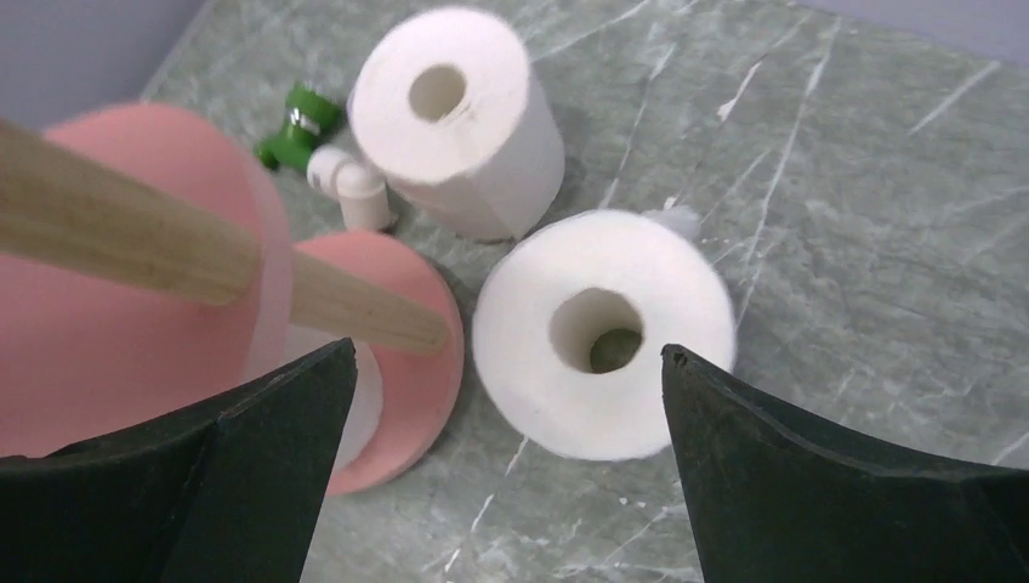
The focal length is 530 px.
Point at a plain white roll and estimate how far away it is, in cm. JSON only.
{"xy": [606, 273], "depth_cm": 23.1}
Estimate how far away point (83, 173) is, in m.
0.130
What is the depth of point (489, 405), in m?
0.351
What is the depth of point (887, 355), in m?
0.293
